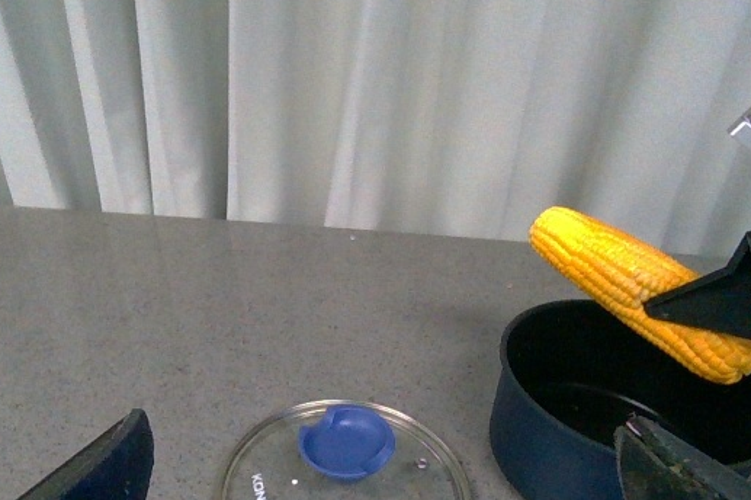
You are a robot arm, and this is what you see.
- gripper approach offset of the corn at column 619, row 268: 23.9 cm.
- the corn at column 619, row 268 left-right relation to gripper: Right.
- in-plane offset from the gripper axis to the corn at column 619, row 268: Right: 17.0 cm, then down: 8.3 cm.
